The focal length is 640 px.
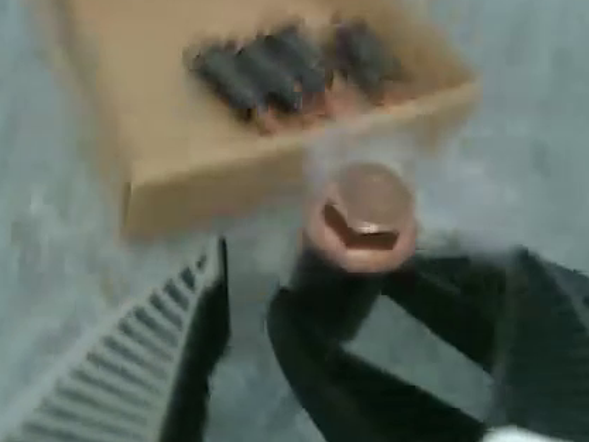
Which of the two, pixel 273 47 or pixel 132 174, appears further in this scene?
pixel 273 47

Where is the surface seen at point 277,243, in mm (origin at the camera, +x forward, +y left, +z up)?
(232, 6, -8)

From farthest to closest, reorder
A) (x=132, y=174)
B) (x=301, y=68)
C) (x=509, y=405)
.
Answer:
1. (x=301, y=68)
2. (x=132, y=174)
3. (x=509, y=405)

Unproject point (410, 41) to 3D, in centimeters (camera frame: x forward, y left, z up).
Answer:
(28.3, -5.2, 8.1)

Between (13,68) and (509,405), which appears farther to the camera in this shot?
(13,68)

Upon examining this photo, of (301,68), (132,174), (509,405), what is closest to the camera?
(509,405)

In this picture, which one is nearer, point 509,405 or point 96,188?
point 509,405

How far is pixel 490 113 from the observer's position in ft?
0.960

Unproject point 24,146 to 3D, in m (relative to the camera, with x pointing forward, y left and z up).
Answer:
(0.239, 0.101, 0.028)

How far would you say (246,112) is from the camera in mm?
264

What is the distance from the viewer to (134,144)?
9.79 inches

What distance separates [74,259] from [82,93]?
6.5cm

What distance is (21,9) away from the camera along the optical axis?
276 mm

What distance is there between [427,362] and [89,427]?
15.0 centimetres

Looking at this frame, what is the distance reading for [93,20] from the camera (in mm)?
284

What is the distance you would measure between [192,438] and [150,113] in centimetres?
18.2

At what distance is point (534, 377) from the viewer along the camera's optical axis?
0.087 meters

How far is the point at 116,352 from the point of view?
9.8cm

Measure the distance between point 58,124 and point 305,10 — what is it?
0.136 metres

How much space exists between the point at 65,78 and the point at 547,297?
20.6cm

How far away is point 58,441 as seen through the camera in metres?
0.082

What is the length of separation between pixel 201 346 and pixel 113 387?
0.018 meters

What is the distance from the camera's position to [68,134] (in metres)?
0.246
